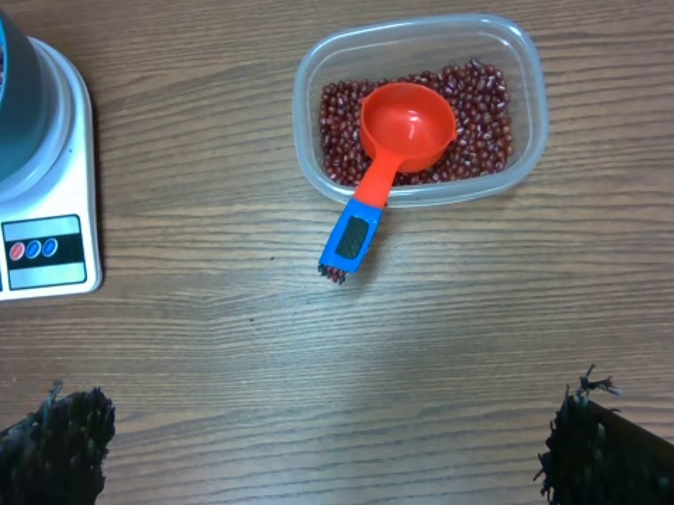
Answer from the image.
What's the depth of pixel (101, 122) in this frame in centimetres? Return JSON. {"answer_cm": 38.9}
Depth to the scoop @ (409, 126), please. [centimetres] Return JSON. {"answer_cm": 33.3}
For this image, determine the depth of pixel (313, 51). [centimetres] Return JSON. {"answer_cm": 29.7}
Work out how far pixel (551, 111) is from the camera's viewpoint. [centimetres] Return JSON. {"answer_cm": 35.5}
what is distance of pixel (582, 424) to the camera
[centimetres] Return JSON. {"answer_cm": 8.7}
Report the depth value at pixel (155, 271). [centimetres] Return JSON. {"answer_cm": 37.3}
